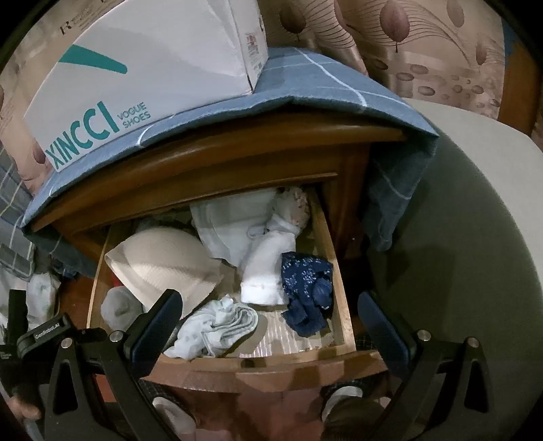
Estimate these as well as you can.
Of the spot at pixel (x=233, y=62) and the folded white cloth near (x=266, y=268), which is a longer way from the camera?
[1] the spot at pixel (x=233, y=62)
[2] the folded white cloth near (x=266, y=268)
2

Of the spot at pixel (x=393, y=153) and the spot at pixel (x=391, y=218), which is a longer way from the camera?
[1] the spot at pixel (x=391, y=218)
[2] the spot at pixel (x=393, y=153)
1

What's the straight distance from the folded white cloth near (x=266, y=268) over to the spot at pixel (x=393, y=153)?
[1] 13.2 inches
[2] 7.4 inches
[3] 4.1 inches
2

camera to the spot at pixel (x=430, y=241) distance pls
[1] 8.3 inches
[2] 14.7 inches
1

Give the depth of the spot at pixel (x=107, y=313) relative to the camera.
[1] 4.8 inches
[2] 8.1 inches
2

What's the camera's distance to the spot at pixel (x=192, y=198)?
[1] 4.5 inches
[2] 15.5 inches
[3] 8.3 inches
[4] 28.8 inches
3

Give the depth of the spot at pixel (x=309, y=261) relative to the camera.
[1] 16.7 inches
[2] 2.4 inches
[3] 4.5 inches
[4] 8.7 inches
4

